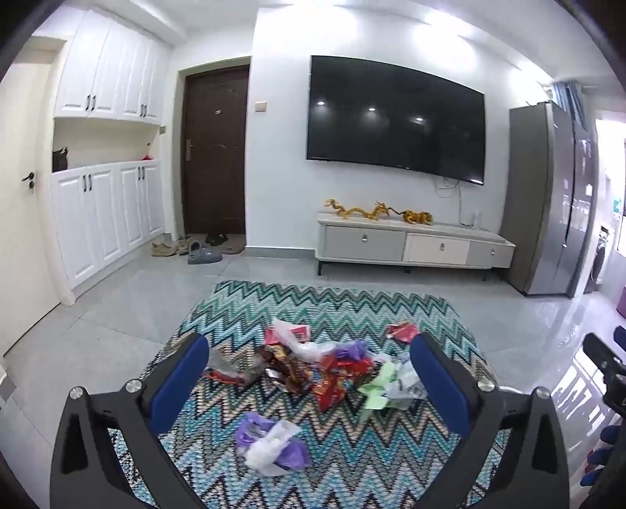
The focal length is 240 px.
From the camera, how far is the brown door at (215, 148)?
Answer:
about 2.26 m
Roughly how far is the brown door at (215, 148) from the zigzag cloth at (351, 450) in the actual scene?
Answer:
about 2.74 m
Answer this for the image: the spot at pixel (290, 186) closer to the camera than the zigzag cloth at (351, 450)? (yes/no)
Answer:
no
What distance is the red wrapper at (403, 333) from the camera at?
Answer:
about 0.40 m
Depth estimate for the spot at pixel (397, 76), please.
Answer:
about 1.36 m
